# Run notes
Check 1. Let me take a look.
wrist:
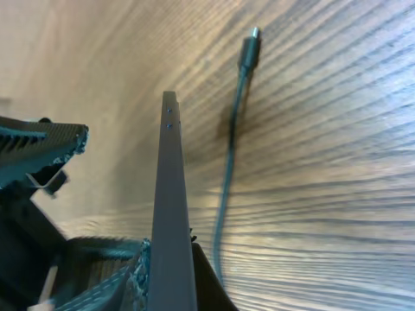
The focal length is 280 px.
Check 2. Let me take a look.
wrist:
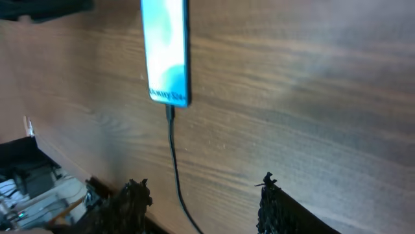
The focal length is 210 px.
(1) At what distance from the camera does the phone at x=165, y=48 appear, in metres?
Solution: Estimated at 0.274 metres.
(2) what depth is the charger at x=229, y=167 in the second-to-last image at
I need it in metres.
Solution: That's 0.223 metres.
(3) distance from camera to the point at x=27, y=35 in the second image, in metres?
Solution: Roughly 0.546 metres from the viewpoint.
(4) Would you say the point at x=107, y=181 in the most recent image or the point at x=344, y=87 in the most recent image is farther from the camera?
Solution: The point at x=107, y=181 in the most recent image lies farther out.
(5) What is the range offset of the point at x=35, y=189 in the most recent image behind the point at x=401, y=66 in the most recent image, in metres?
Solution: The point at x=35, y=189 in the most recent image is 2.597 metres farther back.
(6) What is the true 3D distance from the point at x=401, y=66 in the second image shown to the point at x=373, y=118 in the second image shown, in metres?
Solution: approx 0.044 metres
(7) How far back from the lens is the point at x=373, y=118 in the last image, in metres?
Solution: 0.174 metres or so.
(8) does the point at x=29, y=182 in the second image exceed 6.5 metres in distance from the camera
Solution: No.
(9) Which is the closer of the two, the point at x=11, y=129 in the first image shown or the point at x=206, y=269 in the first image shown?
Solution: The point at x=206, y=269 in the first image shown is closer to the camera.
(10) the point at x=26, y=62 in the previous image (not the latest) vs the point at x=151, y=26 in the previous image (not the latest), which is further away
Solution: The point at x=26, y=62 in the previous image (not the latest) is farther.
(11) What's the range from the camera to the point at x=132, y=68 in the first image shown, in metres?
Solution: Its depth is about 0.306 metres.
